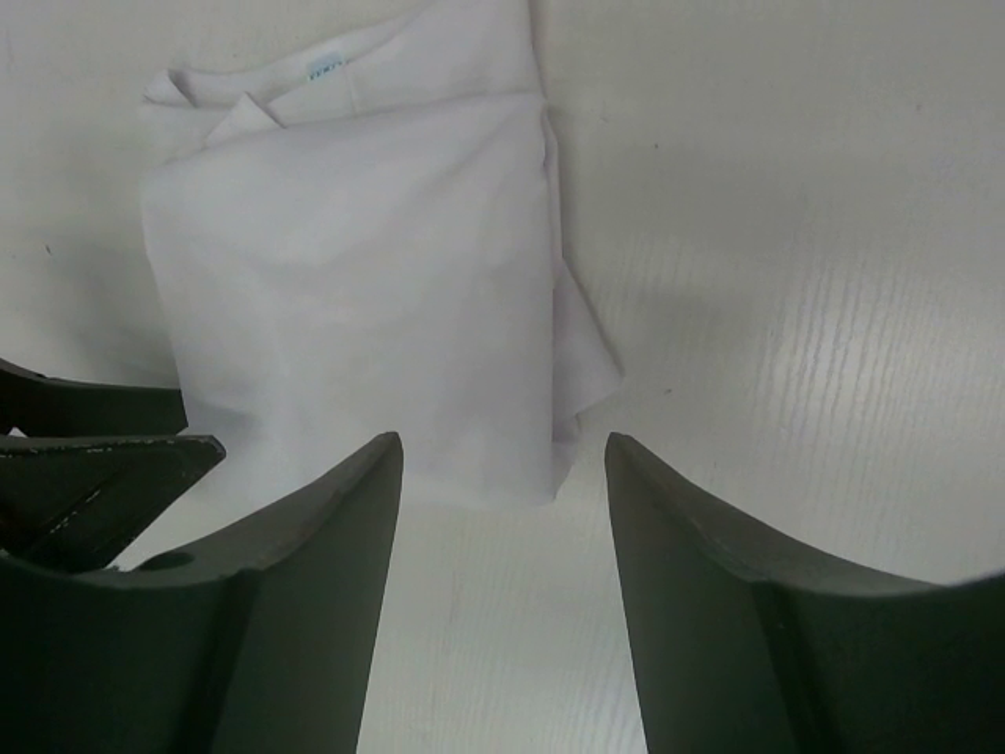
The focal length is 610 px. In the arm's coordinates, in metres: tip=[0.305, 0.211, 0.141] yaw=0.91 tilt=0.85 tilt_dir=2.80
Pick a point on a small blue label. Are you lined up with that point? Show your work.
Small blue label: at (322, 66)
Where the gripper would land if it went straight down: (601, 399)
Offset right in the image ≈ -0.136 m
Offset up in the image ≈ 0.158 m
Image right, in the arm's axes = (cos(yaw), sin(yaw)) = (cos(0.91), sin(0.91)) = (0.614, 0.790)
Image up, in the arm's axes = (-sin(yaw), cos(yaw)) = (-0.790, 0.614)
Move = offset right × image right + offset up × image up = -0.136 × (0.614, 0.790) + 0.158 × (-0.790, 0.614) = (-0.208, -0.010) m
New position = tip + move = (0.305, 0.211) + (-0.208, -0.010) = (0.097, 0.201) m
Length of the move = √((-0.208)² + (-0.010)²) = 0.208 m
Lined up (within 0.02 m)? 0.208 ≥ 0.02, so no
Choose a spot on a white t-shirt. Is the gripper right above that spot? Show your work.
White t-shirt: at (354, 231)
Where the gripper would land if it went straight down: (601, 399)
Offset right in the image ≈ -0.121 m
Offset up in the image ≈ 0.079 m
Image right, in the arm's axes = (cos(yaw), sin(yaw)) = (cos(0.91), sin(0.91)) = (0.614, 0.790)
Image up, in the arm's axes = (-sin(yaw), cos(yaw)) = (-0.790, 0.614)
Move = offset right × image right + offset up × image up = -0.121 × (0.614, 0.790) + 0.079 × (-0.790, 0.614) = (-0.137, -0.047) m
New position = tip + move = (0.305, 0.211) + (-0.137, -0.047) = (0.168, 0.164) m
Length of the move = √((-0.137)² + (-0.047)²) = 0.145 m
Lined up (within 0.02 m)? 0.145 ≥ 0.02, so no
